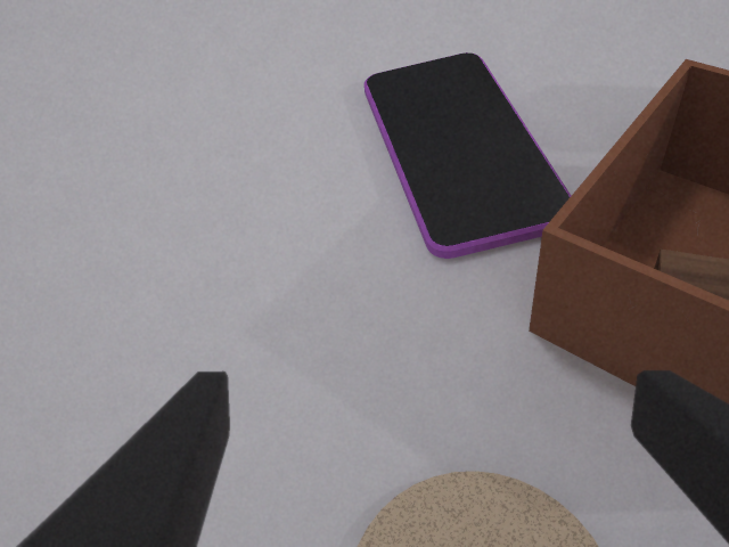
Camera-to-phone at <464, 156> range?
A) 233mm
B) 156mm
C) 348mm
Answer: C)
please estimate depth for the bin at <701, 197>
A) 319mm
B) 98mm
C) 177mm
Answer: A)
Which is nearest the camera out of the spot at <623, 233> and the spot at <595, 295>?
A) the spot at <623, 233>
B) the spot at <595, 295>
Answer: B)
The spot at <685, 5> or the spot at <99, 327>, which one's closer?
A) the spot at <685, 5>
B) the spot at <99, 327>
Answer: B)
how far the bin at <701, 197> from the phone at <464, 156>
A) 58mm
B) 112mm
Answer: B)
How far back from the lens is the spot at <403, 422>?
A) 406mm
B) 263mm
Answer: B)
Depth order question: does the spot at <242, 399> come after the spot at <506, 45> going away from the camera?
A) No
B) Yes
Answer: A)
